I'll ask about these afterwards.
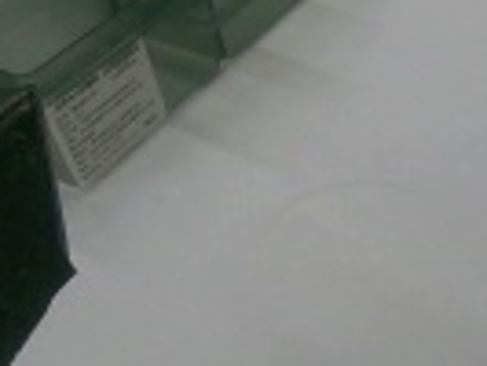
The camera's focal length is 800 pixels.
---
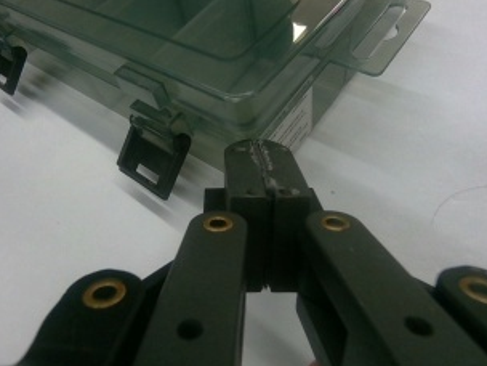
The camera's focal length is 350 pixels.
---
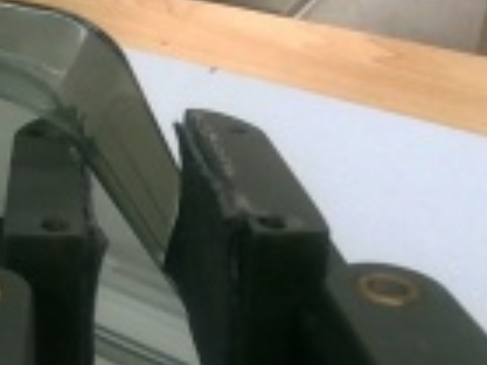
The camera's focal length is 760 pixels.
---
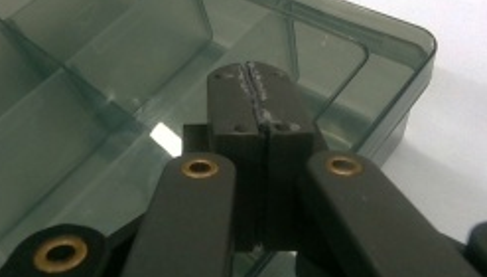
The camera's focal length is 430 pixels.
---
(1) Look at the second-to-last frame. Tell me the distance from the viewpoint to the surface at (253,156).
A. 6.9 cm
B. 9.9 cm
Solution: B. 9.9 cm
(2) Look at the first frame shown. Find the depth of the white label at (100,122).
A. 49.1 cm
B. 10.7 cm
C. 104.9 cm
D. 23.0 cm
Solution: D. 23.0 cm
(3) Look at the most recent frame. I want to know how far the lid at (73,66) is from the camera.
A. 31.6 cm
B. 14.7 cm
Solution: B. 14.7 cm
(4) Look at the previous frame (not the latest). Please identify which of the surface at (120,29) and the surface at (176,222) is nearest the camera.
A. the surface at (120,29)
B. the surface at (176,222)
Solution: B. the surface at (176,222)
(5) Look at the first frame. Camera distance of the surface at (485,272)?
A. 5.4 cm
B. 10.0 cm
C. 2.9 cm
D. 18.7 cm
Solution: D. 18.7 cm
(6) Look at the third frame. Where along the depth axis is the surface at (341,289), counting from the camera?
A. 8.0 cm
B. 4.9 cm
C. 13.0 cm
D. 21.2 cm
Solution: A. 8.0 cm
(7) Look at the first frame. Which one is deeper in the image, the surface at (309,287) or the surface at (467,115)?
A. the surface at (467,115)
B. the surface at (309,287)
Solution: A. the surface at (467,115)
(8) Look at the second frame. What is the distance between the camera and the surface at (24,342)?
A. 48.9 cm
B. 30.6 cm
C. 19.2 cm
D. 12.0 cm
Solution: D. 12.0 cm
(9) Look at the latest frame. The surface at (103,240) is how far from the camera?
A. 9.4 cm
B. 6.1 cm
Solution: B. 6.1 cm
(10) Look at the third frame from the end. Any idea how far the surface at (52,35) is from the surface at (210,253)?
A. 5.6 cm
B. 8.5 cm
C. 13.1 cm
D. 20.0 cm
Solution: C. 13.1 cm
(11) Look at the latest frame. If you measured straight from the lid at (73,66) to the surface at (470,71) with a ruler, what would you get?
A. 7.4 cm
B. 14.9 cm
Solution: B. 14.9 cm
